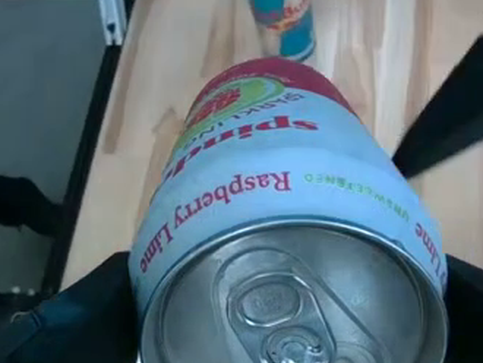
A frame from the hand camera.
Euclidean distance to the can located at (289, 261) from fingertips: 2.1 centimeters.
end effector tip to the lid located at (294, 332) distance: 1.7 centimeters.
